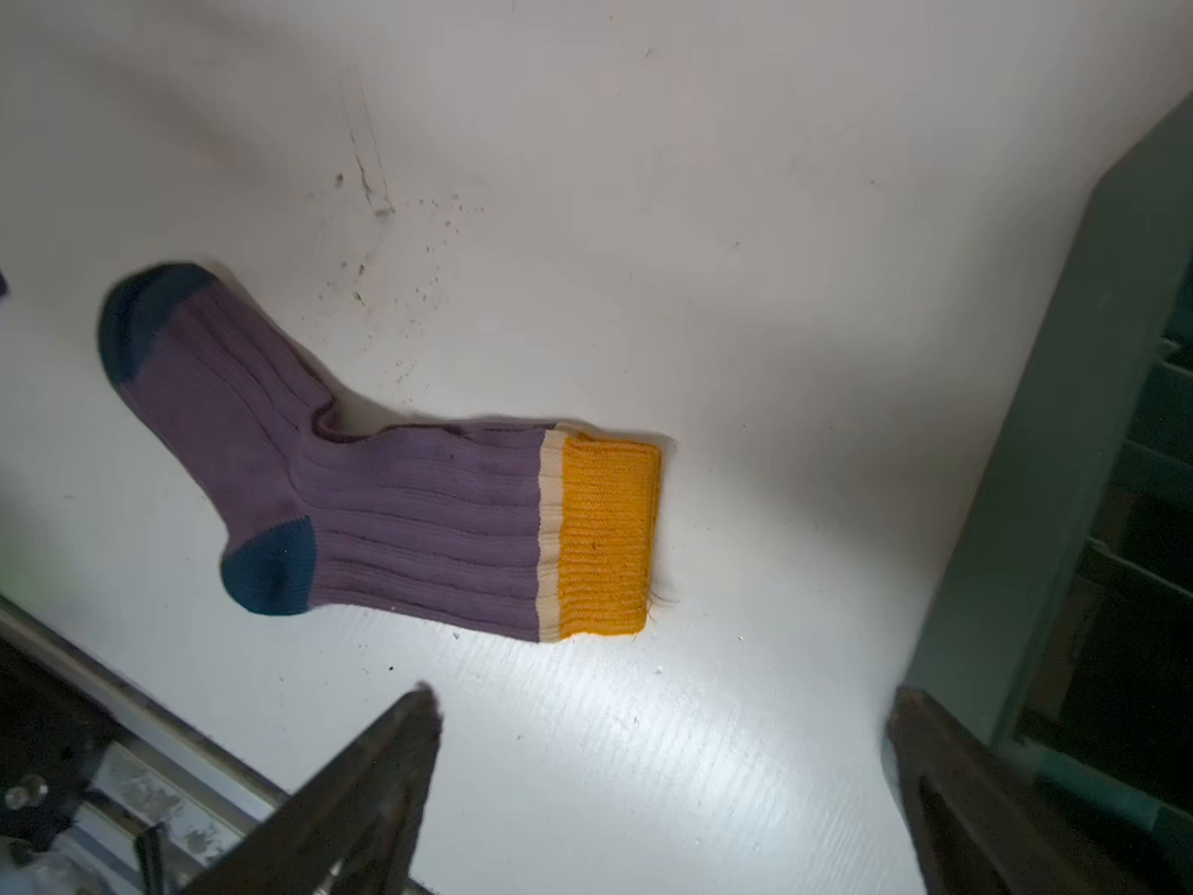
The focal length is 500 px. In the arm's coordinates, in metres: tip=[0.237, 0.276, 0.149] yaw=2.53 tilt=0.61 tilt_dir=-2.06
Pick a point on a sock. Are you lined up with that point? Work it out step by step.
Sock: pixel (408, 519)
Where the gripper would land, going straight down: (682, 594)
Error right in the image ≈ -0.130 m
Error up in the image ≈ 0.032 m
Image right, in the arm's axes = (cos(yaw), sin(yaw)) = (cos(2.53), sin(2.53)) = (-0.819, 0.574)
Image up, in the arm's axes = (-sin(yaw), cos(yaw)) = (-0.574, -0.819)
Move = error right * image right + error up * image up = -0.130 * (-0.819, 0.574) + 0.032 * (-0.574, -0.819) = (0.088, -0.101) m
New position = tip + move = (0.237, 0.276) + (0.088, -0.101) = (0.325, 0.175) m
Distance to move = sqrt(0.088^2 + (-0.101)^2) = 0.134 m
Lined up (within 0.02 m)? 0.134 >= 0.02, so no
